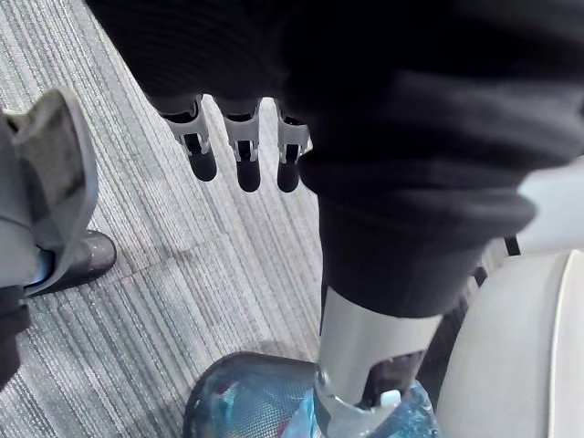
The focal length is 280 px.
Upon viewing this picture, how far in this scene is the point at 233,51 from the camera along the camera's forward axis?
0.06 m

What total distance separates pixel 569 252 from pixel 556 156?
0.74m

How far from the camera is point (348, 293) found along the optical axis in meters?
0.07

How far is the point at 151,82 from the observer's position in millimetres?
81

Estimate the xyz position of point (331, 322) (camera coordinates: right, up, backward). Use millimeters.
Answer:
(9, -26, -75)

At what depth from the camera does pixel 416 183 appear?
0.05m

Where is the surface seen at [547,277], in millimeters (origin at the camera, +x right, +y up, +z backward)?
(491, -99, -543)

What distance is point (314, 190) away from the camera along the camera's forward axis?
6.2cm

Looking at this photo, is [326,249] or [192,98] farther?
[192,98]

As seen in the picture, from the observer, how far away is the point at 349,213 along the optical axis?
0.185 feet

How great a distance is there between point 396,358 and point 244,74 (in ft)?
0.26

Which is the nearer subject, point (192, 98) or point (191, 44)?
point (191, 44)

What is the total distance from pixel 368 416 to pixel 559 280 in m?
0.65

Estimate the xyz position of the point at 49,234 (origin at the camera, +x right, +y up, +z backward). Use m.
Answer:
(-0.133, -0.003, -0.146)

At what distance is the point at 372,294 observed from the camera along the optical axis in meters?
0.06

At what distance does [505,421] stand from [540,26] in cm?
55.0

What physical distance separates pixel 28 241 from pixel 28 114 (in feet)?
0.22

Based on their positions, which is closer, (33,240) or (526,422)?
(33,240)

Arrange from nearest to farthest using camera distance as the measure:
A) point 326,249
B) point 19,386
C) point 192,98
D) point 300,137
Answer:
point 326,249
point 192,98
point 300,137
point 19,386

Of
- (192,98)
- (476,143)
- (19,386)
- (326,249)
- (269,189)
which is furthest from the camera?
(269,189)

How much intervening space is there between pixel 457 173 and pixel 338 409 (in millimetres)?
76

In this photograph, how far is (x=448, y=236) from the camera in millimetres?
52

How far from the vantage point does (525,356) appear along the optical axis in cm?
44.4
